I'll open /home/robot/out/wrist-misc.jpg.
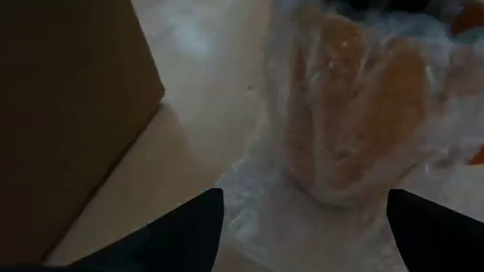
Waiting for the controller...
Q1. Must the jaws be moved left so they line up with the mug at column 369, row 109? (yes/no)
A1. No.

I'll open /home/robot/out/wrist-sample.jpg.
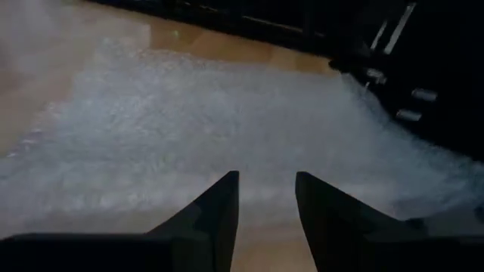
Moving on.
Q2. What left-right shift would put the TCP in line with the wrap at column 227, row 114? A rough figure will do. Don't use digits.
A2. Left: three centimetres.

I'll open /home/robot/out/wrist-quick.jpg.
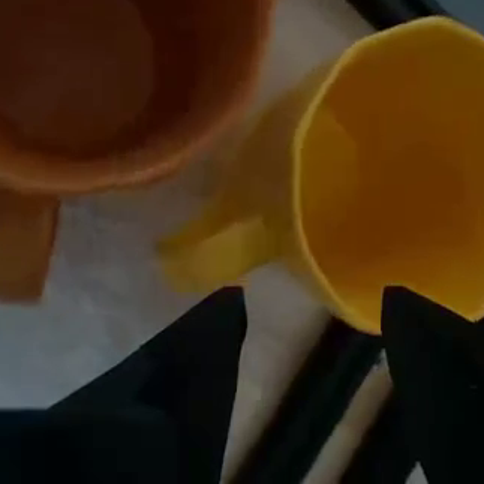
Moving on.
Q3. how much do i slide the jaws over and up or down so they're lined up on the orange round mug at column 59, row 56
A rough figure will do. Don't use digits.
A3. Left: eight centimetres, up: five centimetres.

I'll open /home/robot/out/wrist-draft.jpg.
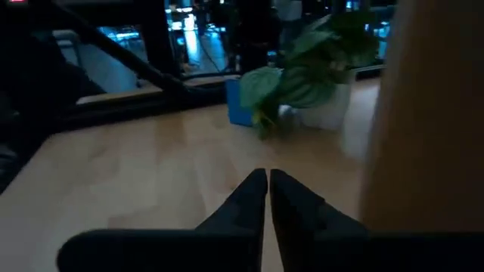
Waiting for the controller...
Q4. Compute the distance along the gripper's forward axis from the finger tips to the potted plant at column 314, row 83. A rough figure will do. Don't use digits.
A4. Twenty-one centimetres.

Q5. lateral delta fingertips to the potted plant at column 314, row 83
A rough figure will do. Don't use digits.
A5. Right: eight centimetres.

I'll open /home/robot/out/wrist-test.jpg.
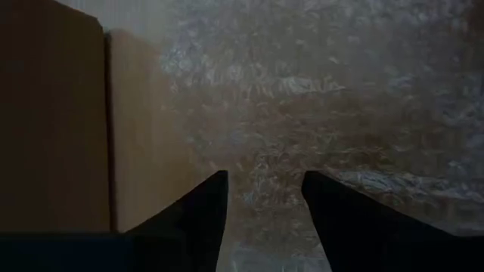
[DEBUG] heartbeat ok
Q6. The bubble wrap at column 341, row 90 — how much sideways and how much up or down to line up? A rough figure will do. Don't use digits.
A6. Right: three centimetres, up: four centimetres.

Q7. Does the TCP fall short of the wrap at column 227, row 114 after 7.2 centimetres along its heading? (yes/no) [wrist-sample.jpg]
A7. Yes.

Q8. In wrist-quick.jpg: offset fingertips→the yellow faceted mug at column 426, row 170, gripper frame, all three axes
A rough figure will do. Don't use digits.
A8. Right: six centimetres, up: zero centimetres, forward: ten centimetres.

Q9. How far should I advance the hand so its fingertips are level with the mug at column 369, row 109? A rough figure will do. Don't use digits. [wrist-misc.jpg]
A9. One centimetre.

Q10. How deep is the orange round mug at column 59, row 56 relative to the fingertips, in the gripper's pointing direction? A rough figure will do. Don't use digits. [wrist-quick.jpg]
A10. Eight centimetres.

